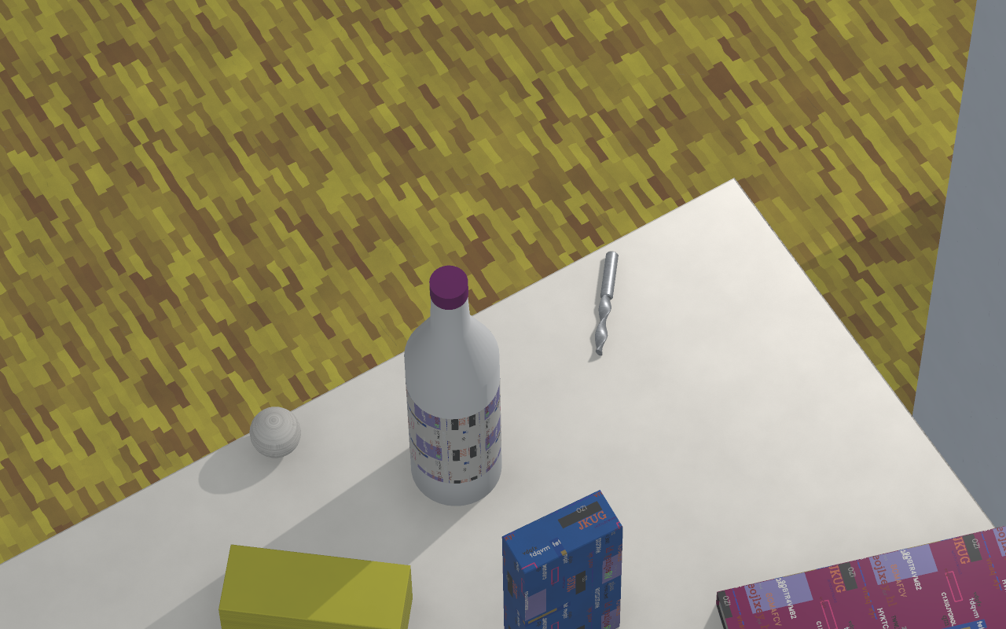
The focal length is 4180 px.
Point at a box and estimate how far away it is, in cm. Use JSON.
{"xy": [565, 569], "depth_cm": 326.8}
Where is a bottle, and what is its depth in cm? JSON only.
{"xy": [453, 397], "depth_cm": 330.8}
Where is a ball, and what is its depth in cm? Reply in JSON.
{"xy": [275, 432], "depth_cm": 345.9}
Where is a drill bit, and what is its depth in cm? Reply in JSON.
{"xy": [606, 299], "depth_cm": 355.7}
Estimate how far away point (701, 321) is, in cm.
355.5
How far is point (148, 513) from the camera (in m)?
3.468
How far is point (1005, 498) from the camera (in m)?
4.162
